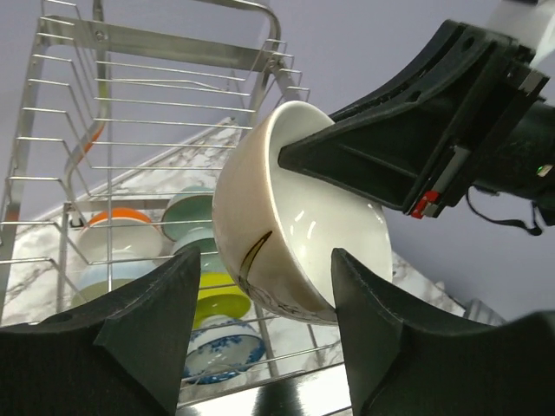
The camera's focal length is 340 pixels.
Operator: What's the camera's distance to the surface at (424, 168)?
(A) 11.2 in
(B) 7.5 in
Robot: (B)
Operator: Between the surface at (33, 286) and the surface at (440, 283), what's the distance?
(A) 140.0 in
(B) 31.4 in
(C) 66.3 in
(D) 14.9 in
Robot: (B)
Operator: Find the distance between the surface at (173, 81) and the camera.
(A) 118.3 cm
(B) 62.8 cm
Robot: (B)
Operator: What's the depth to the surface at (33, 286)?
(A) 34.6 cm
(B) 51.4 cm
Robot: (B)
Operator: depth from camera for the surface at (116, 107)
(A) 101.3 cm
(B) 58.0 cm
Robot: (B)
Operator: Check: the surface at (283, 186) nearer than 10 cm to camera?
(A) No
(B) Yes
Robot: (A)
